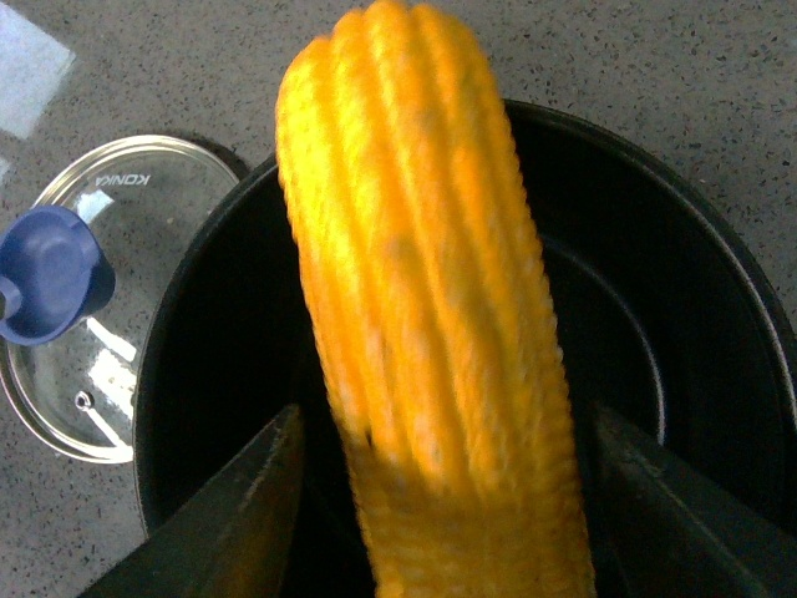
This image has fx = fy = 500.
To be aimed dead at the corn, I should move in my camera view up.
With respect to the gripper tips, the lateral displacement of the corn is 0.4 cm to the left.
